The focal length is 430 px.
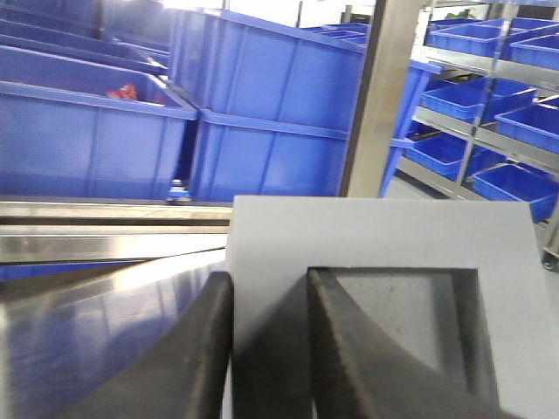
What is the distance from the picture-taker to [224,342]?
100 mm

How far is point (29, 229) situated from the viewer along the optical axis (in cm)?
58.3

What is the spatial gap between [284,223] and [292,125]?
0.658 metres

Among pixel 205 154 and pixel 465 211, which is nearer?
pixel 465 211

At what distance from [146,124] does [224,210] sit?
192mm

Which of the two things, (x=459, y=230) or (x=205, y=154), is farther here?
(x=205, y=154)

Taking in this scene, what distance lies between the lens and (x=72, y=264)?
618 mm

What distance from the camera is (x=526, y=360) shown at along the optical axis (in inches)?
4.71

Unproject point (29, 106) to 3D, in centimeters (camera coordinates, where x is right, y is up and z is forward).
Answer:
(-32.7, 11.6, 59.0)

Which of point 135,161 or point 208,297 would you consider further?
point 135,161

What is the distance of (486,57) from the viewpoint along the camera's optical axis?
2.658 metres

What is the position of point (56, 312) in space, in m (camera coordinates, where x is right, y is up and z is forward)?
(-0.263, -0.150, 0.534)

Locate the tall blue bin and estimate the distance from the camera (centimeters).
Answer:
[272,105], 75.6 centimeters

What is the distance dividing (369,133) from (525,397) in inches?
25.82

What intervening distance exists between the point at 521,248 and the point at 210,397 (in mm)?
101

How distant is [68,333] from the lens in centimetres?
50.7

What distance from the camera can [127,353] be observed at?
1.599 ft

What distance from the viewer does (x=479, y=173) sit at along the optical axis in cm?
281.3
